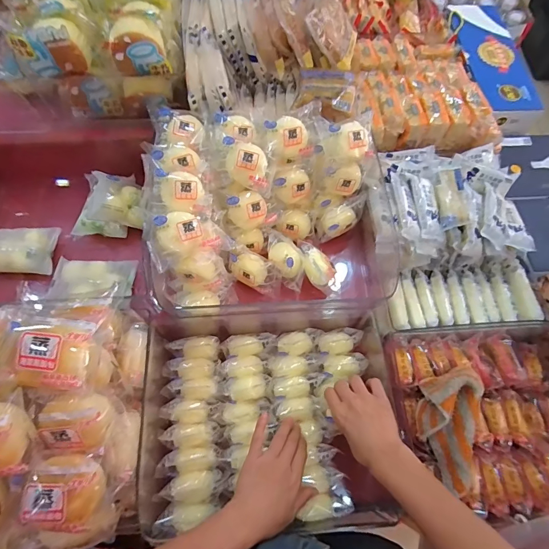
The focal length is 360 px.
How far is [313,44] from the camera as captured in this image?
2.135ft

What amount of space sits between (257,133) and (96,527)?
0.544m

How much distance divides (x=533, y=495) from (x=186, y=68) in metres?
0.771

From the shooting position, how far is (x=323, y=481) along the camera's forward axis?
1.689 ft

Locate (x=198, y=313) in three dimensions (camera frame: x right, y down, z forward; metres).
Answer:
(-0.114, 0.059, 0.543)

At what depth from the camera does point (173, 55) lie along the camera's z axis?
0.539m

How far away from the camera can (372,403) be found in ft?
1.540

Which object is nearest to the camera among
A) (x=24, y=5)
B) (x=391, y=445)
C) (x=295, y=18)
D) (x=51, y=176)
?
(x=391, y=445)

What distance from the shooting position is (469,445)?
17.57 inches

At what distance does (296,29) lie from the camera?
2.062ft

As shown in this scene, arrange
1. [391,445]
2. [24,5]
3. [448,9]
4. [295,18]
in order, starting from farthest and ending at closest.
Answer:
[448,9], [295,18], [24,5], [391,445]

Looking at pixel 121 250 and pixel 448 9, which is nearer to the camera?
pixel 121 250

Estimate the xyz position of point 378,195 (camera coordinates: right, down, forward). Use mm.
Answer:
(167, -127, 578)

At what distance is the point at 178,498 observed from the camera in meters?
0.499

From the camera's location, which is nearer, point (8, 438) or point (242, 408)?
point (8, 438)

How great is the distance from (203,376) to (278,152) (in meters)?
0.365

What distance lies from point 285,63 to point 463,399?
643mm

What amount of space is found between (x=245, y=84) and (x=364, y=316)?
472 mm

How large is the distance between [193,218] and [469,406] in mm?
421

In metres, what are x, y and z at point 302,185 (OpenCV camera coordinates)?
(0.044, -0.142, 0.575)

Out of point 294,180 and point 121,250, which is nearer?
point 294,180

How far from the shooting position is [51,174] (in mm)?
701

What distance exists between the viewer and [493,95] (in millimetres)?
787
